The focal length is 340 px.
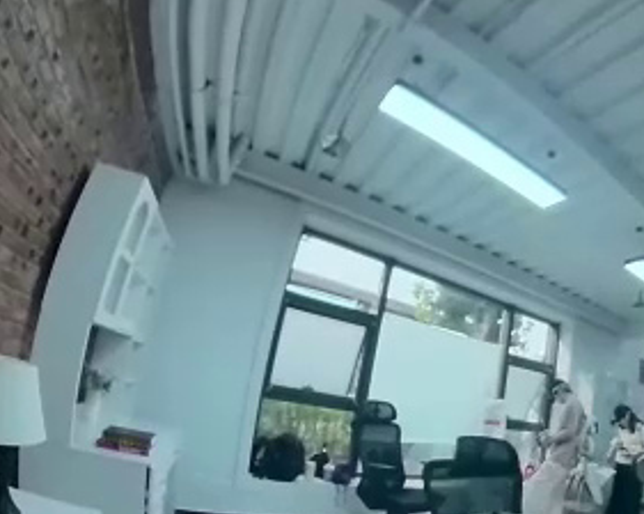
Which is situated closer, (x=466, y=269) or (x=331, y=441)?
(x=331, y=441)

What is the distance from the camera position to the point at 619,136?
1.580 meters

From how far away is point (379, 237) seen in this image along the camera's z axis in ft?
11.207

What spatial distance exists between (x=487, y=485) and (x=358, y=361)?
2227 millimetres

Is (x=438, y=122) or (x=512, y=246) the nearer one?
(x=438, y=122)

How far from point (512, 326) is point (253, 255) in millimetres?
3072

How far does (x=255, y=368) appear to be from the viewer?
2.817m

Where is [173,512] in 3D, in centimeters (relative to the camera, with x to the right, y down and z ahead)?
(-114.7, 157.3, 207.2)

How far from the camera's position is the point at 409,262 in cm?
365.9

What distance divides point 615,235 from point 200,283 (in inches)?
137.33

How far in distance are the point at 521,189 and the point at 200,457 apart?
2928 mm

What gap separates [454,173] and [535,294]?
81.61 inches

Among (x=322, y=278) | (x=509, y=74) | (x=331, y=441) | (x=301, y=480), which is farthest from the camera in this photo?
(x=322, y=278)

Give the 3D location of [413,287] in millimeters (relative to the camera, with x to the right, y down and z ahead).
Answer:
(944, 311, 3646)

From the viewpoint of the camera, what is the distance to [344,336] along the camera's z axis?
3381mm

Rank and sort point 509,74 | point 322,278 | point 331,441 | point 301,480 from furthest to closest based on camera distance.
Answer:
point 322,278, point 331,441, point 301,480, point 509,74

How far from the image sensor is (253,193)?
323.3cm

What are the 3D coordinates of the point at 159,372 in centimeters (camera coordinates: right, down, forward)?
(-124.0, 77.6, 262.0)

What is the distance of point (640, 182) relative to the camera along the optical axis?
1.704 meters

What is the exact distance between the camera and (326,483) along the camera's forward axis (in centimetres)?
263.7

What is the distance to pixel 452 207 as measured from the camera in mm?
3043

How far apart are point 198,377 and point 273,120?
1947 millimetres

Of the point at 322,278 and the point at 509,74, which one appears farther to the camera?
the point at 322,278
